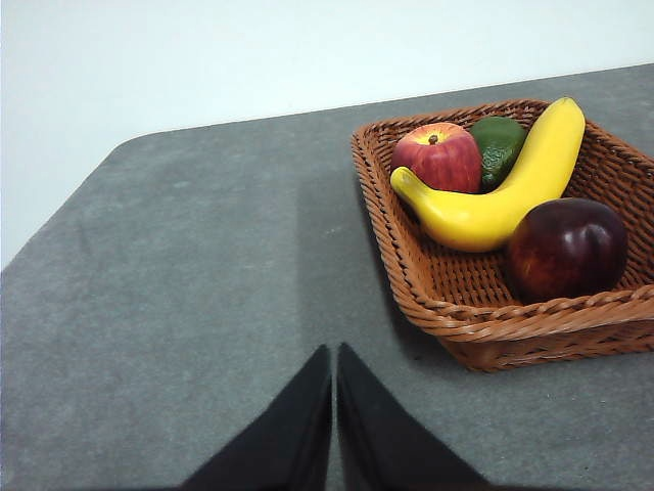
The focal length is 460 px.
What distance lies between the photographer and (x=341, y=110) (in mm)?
692

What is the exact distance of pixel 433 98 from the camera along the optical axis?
685 millimetres

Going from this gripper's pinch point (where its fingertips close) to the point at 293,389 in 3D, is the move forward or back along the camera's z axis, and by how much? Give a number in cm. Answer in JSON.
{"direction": "back", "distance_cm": 2.7}

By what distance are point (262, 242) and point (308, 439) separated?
0.325 meters

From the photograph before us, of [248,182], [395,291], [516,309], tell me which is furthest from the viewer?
[248,182]

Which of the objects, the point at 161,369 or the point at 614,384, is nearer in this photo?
the point at 614,384

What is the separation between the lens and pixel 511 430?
0.227 meters

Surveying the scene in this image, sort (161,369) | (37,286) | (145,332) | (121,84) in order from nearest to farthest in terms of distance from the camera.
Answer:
(161,369) < (145,332) < (37,286) < (121,84)

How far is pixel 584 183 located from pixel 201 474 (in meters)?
0.373

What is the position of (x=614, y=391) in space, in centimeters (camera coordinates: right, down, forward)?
(14.3, 7.4, 23.8)

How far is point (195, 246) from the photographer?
410mm

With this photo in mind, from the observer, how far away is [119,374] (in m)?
0.289

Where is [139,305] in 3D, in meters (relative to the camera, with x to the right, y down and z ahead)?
(-0.145, 0.044, 0.346)

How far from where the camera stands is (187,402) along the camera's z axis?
26.5cm

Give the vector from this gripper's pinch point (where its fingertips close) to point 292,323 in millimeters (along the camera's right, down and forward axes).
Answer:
(-29, 22, 186)

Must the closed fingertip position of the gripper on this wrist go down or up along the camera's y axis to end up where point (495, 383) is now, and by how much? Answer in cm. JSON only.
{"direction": "down", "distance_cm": 4.4}

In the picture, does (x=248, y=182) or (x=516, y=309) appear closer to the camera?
(x=516, y=309)

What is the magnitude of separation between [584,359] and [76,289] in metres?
0.364

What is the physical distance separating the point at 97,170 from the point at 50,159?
0.527 feet

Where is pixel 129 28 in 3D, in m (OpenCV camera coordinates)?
(-0.272, -0.289, 0.618)

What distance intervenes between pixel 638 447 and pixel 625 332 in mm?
52

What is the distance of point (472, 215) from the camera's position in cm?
30.2

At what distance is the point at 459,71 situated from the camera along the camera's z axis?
2.262 feet

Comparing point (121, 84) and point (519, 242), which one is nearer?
point (519, 242)

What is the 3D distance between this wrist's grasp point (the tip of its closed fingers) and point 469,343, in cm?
10.6

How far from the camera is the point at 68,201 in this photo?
1.726 feet

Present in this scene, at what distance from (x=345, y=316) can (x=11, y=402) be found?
210 millimetres
